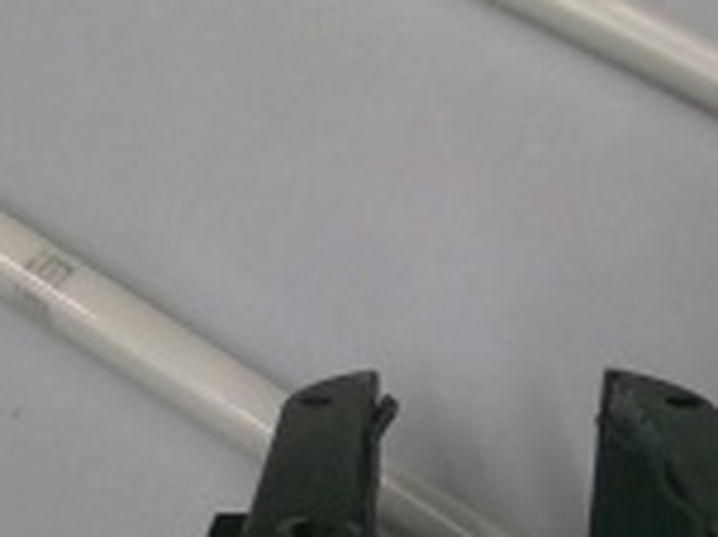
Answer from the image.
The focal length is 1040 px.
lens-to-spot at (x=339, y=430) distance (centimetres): 8.2
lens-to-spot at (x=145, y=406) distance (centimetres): 11.9
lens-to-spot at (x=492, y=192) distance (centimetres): 12.9
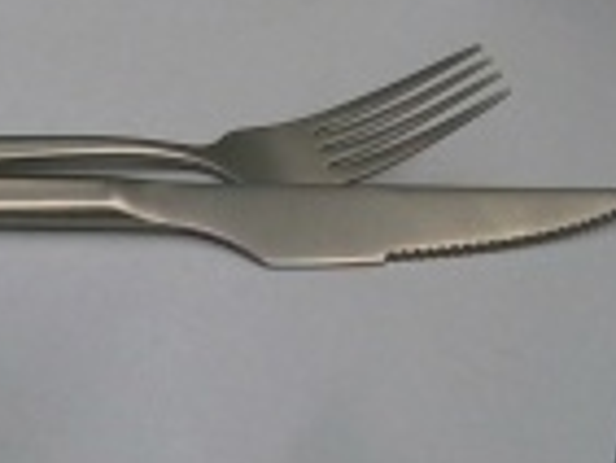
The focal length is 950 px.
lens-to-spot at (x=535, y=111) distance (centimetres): 26.8
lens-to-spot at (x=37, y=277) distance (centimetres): 18.3
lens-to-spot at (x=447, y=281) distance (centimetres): 21.4
